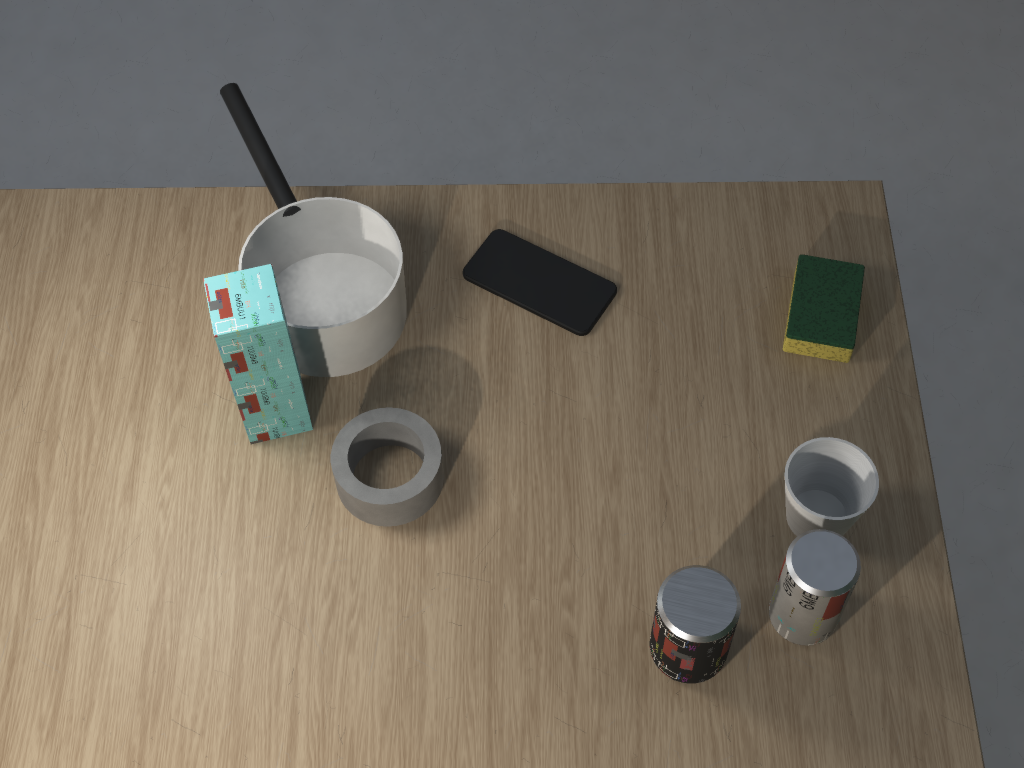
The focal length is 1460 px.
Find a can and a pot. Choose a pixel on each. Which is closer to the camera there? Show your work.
Can: pixel (814, 586), depth: about 127.9 cm
Pot: pixel (325, 266), depth: about 161.7 cm
Depths: 127.9 < 161.7
Closer to the camera: can
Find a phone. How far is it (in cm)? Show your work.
Location: (540, 282)
Edges: (477, 250), (602, 312)
Apparent size = sqrt((602 - 477)^2 + (312 - 250)^2) = 140 px
Actual size: about 15.9 cm
Distance from the camera = focal length * actual size / apparent size = 1460 * 15.9 / 140 = 165.8 cm
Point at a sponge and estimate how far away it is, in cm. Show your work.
Location: (824, 308)
Edges: (790, 303), (858, 314)
Apparent size = sqrt((858 - 790)^2 + (314 - 303)^2) = 69 px
Actual size: about 7.2 cm
Distance from the camera = focal length * actual size / apparent size = 1460 * 7.2 / 69 = 152.3 cm
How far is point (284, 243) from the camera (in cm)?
158.6
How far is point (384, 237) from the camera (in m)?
1.56
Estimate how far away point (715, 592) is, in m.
1.29
